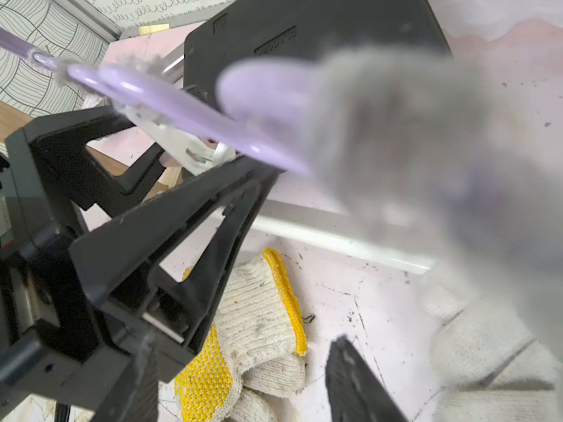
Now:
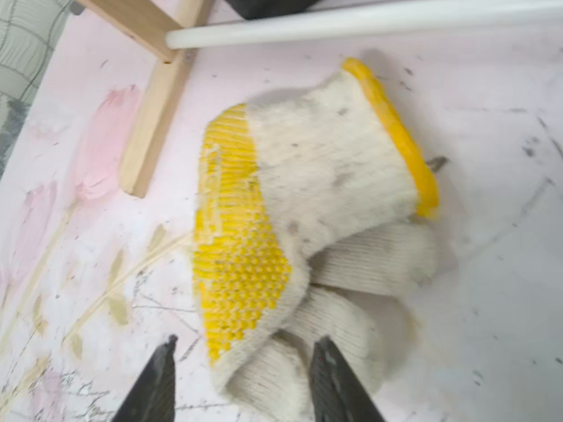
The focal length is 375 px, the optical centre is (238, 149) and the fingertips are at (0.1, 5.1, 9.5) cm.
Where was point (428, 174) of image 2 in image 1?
[301, 330]
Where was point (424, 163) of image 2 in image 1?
[302, 321]
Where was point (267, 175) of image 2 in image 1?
[220, 320]
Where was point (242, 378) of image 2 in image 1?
out of view
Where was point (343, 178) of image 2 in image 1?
[260, 327]
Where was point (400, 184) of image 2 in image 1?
[288, 335]
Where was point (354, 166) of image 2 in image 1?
[266, 321]
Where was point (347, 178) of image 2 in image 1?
[262, 328]
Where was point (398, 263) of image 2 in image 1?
[287, 379]
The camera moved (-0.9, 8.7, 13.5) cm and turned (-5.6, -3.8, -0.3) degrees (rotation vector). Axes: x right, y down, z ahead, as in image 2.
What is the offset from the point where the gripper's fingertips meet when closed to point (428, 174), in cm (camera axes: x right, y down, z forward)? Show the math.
In image 1: (301, 330)
Lens distortion: small, but non-square pixels can throw off triangulation
Estimated depth: about 14.1 cm
Right of the camera = (x - centre x) * depth / focal length = (428 - 238) * 14.1 / 375 = 7.1 cm
Down from the camera = (y - centre y) * depth / focal length = (174 - 149) * 14.1 / 375 = 0.9 cm
Offset = (right, down, depth) - fingertips = (7.1, 0.9, 14.1) - (0.1, 5.1, 9.5) = (7.0, -4.2, 4.6) cm
Would closing now pinch that exact spot? no
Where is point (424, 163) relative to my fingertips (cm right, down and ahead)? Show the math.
In image 1: (302, 321)
Lens distortion: small, but non-square pixels can throw off triangulation
Estimated depth: about 14.3 cm
Right of the camera = (x - centre x) * depth / focal length = (424 - 238) * 14.3 / 375 = 7.1 cm
Down from the camera = (y - centre y) * depth / focal length = (163 - 149) * 14.3 / 375 = 0.5 cm
Offset = (right, down, depth) - fingertips = (7.1, 0.5, 14.3) - (0.1, 5.1, 9.5) = (7.0, -4.6, 4.8) cm
Would closing now pinch that exact spot? no
